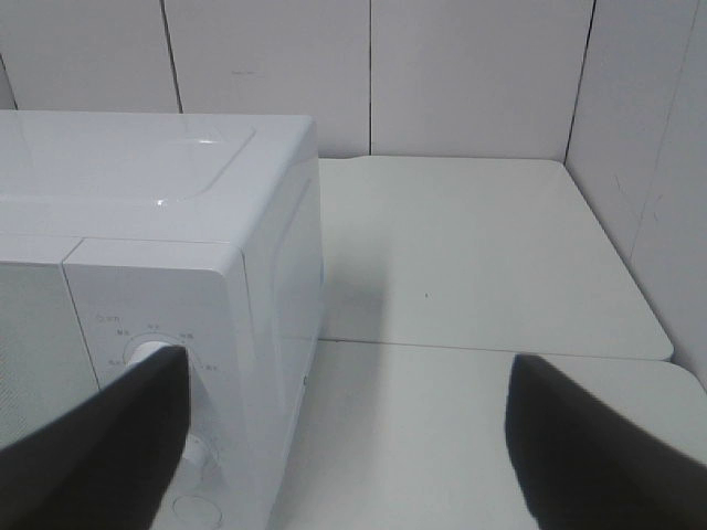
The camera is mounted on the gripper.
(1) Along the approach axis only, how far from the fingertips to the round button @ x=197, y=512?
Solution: 20 centimetres.
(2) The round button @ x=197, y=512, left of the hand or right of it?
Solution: Left.
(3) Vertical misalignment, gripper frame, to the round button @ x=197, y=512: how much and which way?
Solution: 25 centimetres down.
